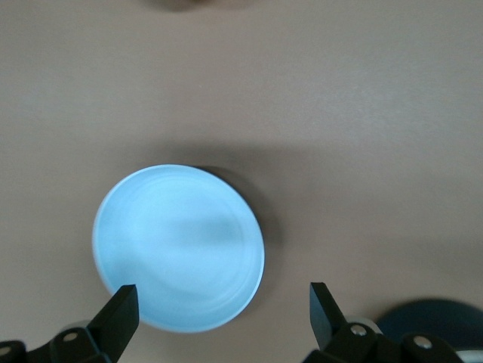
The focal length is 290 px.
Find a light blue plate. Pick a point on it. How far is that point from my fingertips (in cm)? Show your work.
Where the fingertips would meet: pixel (224, 289), depth ~ 16.4 cm
Light blue plate: pixel (176, 234), depth ~ 34.5 cm
Forward = object depth - fingertip depth = 34.5 - 16.4 = 18.1 cm
Right of the fingertips ~ -6.8 cm
Down from the fingertips ~ 0.2 cm
Straight-line distance = sqrt(forward**2 + right**2 + down**2) = sqrt(18.1**2 + (-6.8)**2 + 0.2**2) = 19.3 cm
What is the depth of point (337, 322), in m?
0.113
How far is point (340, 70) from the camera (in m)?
0.283
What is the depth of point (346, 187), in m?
0.301
